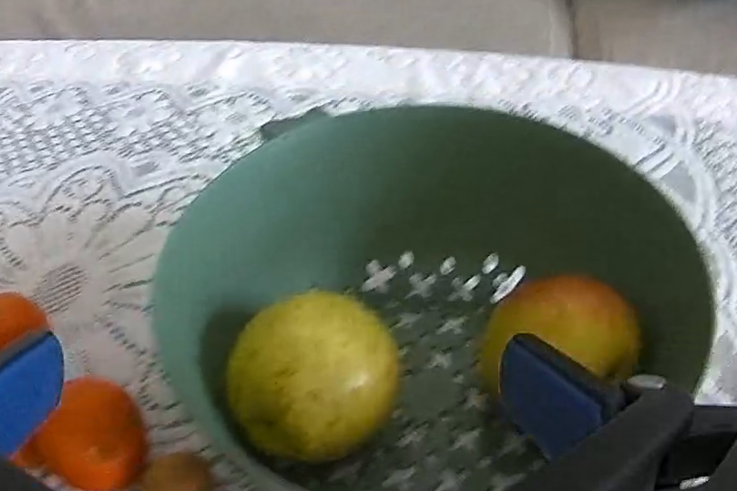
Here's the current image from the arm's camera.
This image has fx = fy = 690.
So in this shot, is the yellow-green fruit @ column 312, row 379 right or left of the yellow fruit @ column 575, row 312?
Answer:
Left
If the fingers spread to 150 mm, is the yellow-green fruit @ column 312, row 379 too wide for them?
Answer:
No
